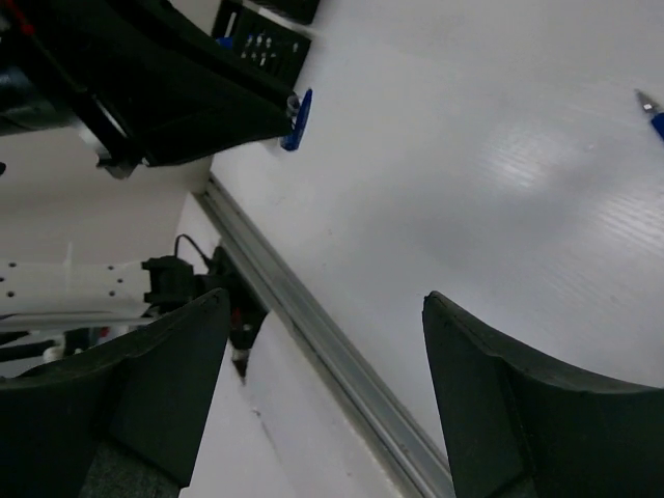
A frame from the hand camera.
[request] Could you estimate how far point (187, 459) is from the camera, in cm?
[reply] 11.0 cm
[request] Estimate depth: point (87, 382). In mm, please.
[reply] 68 mm
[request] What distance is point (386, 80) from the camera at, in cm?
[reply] 44.9 cm
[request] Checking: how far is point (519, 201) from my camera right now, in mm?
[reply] 325 mm
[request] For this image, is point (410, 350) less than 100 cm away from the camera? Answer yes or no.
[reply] yes
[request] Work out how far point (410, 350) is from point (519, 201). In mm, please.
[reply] 171 mm
